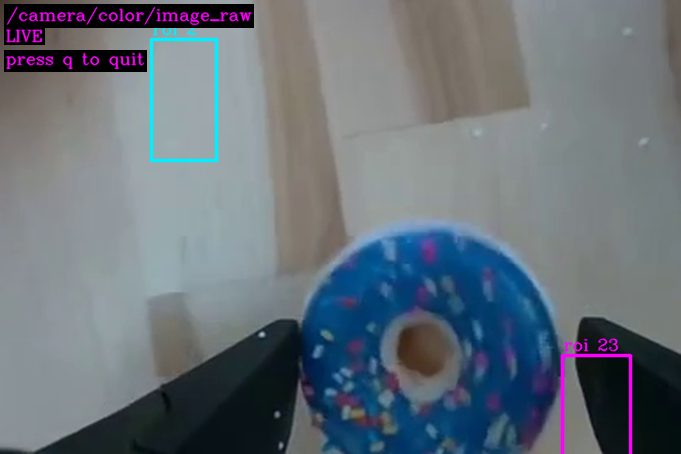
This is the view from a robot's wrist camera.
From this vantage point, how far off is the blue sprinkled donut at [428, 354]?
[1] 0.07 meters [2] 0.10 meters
2

